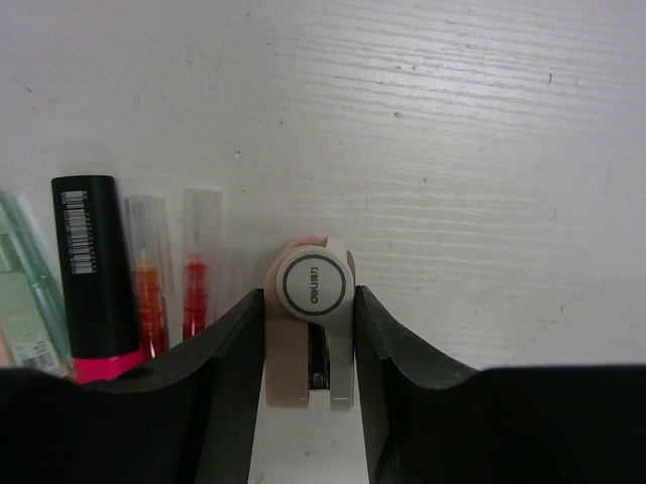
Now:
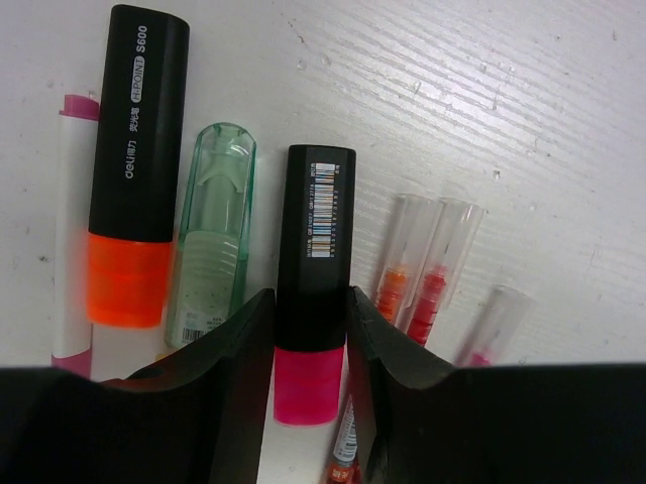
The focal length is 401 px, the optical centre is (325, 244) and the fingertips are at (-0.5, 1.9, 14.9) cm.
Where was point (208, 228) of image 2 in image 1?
out of view
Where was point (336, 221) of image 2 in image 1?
[92, 240]
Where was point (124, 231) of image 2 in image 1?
out of view
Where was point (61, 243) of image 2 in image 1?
out of view
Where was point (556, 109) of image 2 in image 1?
[272, 78]
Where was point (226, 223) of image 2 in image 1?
[6, 263]
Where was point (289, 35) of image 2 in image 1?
[17, 89]
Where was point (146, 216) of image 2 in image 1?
out of view
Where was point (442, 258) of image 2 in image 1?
[195, 246]
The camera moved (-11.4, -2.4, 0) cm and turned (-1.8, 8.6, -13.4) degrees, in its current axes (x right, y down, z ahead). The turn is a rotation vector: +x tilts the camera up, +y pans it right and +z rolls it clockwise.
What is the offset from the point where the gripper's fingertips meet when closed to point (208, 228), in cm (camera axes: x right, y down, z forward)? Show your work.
Same point in image 1: out of view, so can't triangulate
Depth by eye ≈ 13.7 cm
Right of the camera = (x − centre x) × depth / focal length = (208 − 325) × 13.7 / 401 = -4.0 cm
Down from the camera = (y − centre y) × depth / focal length = (228 − 244) × 13.7 / 401 = -0.5 cm
Offset = (right, down, depth) − fingertips = (-4.0, -0.5, 13.7) − (-0.5, 1.9, 14.9) = (-3.5, -2.4, -1.2) cm
Would the fingertips close on that exact spot? no
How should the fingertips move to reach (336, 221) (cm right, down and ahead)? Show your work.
Same point in image 1: (92, 240)
Lens distortion: small
With the camera's turn undone = (92, 240) rotated by (1.8, -8.6, 13.4) degrees = (13, 159)
Shift in x = 13 − 336 = -323 px
Pixels from centre = 13 − 325 = -312 px
Depth = (focal length × move right − pixels from centre × move ahead) / shift = (401 × (-11.4) − (-312) × 0) / (-323) = (-4571.4 − 0) / (-323) = -4571.4 / (-323) = 14.2 cm
Right of the camera = (x − centre x) × depth / focal length = (336 − 325) × 14.2 / 401 = 0.4 cm
Down from the camera = (y − centre y) × depth / focal length = (221 − 244) × 14.2 / 401 = -0.8 cm
Offset = (right, down, depth) − fingertips = (0.4, -0.8, 14.2) − (-0.5, 1.9, 14.9) = (0.9, -2.7, -0.7) cm
Would the fingertips close on that exact spot? no
